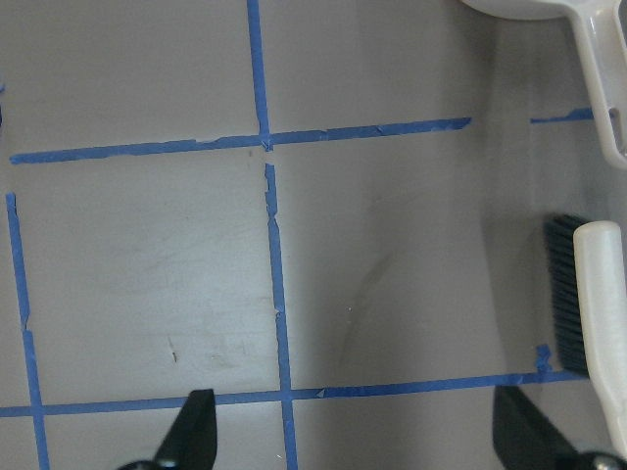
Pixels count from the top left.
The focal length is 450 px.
Tell me the horizontal and vertical moves to align the end effector with the brush handle located at column 600, row 268. Answer in cm. -> Right 21.2 centimetres, up 0.9 centimetres
How far does the TCP still need to travel forward to reach the level of the brush handle located at column 600, row 268 in cm? -> 20.5 centimetres
